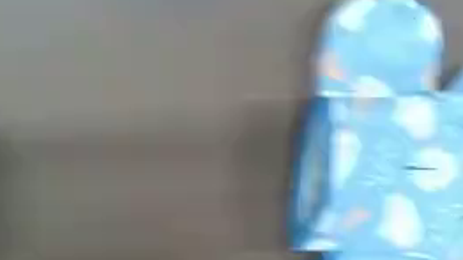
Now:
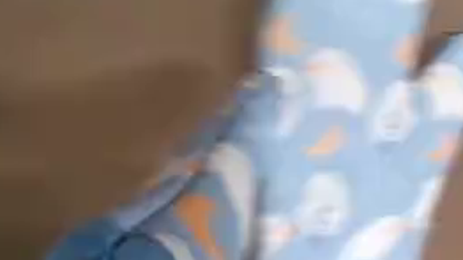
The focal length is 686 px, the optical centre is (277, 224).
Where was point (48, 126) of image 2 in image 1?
[162, 141]
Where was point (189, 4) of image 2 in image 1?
[263, 49]
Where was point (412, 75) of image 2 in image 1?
[436, 96]
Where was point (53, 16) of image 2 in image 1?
[168, 60]
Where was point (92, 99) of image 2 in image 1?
[194, 121]
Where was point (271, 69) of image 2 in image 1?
[324, 94]
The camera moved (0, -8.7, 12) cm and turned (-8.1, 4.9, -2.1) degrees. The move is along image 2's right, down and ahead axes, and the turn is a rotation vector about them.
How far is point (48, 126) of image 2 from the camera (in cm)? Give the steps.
Match in image 1: (162, 141)
Lens distortion: small
Without the rotation = (162, 141) rotated by (8.1, -4.9, 2.1) degrees = (101, 32)
Disparity in y = 32 - 126 = -94 px
Pixels from centre = 32 - 224 = -192 px
Depth = (focal length * move down - pixels from centre * move ahead) / disparity = (686 * (-8.7) - (-192) * 12) / (-94) = (-5968.2 - (-2304)) / (-94) = -3664.2 / (-94) = 39.0 cm
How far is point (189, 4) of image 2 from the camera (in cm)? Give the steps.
Match in image 1: (263, 49)
Lens distortion: small
Without the rotation = (263, 49) rotated by (8.1, -4.9, 2.1) degrees = (210, -62)
Disparity in y = -62 - 4 = -66 px
Pixels from centre = -62 - 224 = -286 px
Depth = (focal length * move down - pixels from centre * move ahead) / disparity = (686 * (-8.7) - (-286) * 12) / (-66) = (-5968.2 - (-3432)) / (-66) = -2536.2 / (-66) = 38.4 cm
